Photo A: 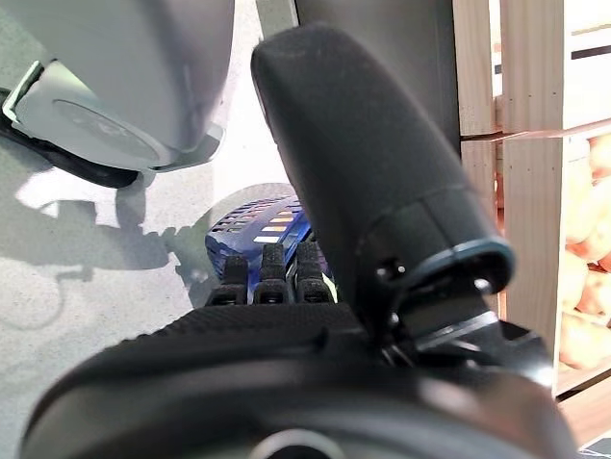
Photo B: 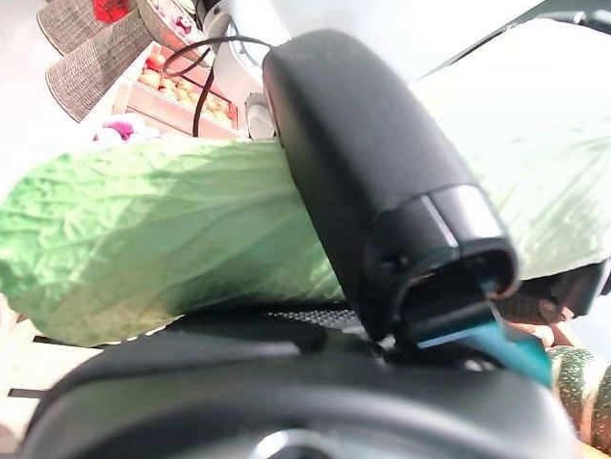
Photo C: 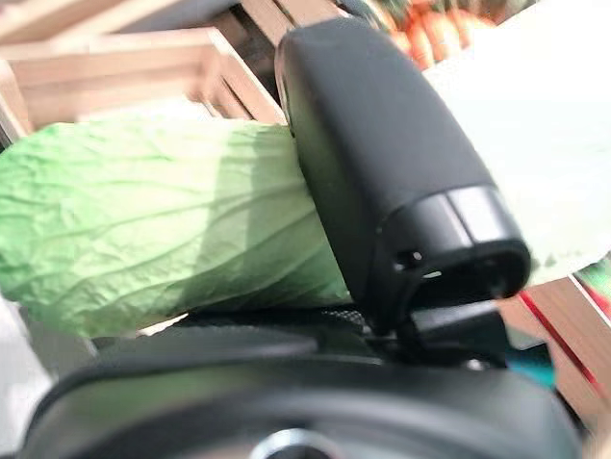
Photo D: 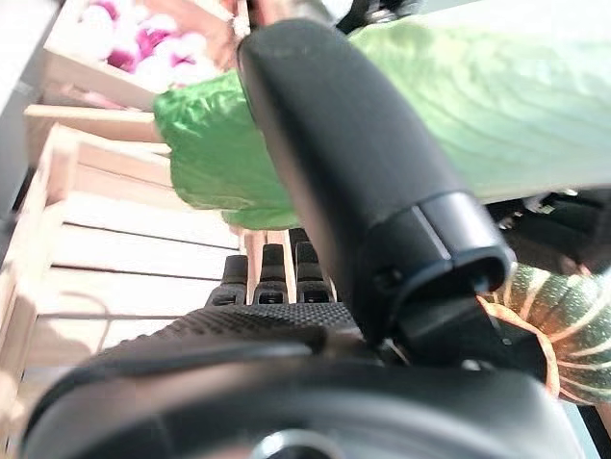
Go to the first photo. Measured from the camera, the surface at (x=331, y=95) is 7 cm away.
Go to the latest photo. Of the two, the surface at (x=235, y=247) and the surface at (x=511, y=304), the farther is the surface at (x=235, y=247).
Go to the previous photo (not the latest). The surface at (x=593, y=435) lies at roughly 42 cm from the camera.
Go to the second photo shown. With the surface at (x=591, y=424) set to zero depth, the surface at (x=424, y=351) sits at -25 cm.
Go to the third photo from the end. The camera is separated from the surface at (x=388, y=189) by 5 cm.
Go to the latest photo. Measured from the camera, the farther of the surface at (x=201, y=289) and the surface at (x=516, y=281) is the surface at (x=201, y=289).
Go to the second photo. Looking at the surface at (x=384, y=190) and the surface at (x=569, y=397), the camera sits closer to the surface at (x=384, y=190).
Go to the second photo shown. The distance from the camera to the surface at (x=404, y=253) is 5 cm.
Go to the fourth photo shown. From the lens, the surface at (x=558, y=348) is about 39 cm away.
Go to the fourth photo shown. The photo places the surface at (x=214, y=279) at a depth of 55 cm.
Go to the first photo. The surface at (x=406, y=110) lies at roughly 7 cm from the camera.
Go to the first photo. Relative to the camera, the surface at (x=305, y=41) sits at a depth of 8 cm.
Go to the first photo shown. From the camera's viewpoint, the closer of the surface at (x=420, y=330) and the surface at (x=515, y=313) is the surface at (x=420, y=330).
